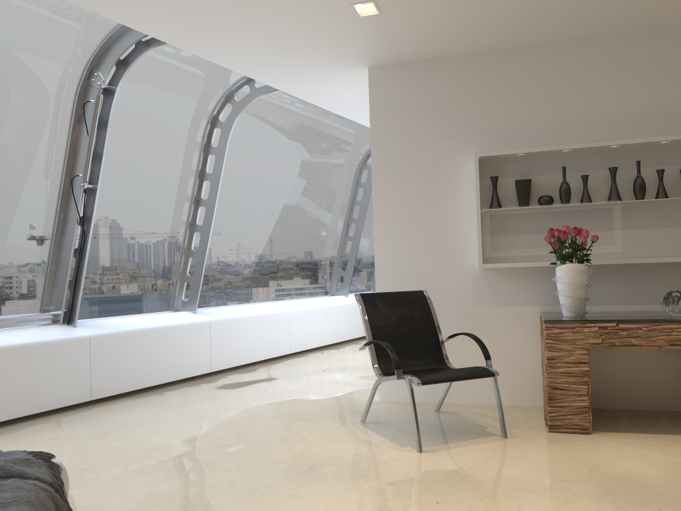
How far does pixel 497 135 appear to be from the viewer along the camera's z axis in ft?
15.8

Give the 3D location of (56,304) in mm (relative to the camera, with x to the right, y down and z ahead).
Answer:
(-2570, 443, 5343)

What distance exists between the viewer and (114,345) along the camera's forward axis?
5.48 meters

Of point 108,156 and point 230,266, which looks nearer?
point 108,156

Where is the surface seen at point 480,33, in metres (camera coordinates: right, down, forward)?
(1.07, -1.69, 4.49)

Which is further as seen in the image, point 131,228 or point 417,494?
point 131,228

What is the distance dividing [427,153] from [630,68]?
5.46 feet

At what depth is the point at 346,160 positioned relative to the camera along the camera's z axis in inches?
360

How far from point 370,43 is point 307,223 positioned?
434 centimetres

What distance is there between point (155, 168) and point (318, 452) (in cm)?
367

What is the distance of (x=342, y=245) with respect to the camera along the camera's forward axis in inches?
383

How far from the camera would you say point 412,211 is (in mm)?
5027

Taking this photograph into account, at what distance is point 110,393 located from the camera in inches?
213

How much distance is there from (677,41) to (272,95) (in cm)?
411

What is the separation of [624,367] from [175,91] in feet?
15.7

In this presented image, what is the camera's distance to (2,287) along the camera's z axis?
5024mm

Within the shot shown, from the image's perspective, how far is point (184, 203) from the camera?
6559 mm

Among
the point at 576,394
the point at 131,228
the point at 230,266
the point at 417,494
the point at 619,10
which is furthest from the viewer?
the point at 230,266

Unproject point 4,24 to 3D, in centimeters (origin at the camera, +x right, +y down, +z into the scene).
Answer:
(-250, -172, 440)

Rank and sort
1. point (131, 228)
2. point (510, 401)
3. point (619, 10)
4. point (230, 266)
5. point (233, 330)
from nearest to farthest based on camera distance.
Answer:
1. point (619, 10)
2. point (510, 401)
3. point (131, 228)
4. point (233, 330)
5. point (230, 266)

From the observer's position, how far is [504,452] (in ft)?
11.7

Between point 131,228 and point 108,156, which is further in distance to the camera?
point 131,228

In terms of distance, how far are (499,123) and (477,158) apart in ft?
1.28
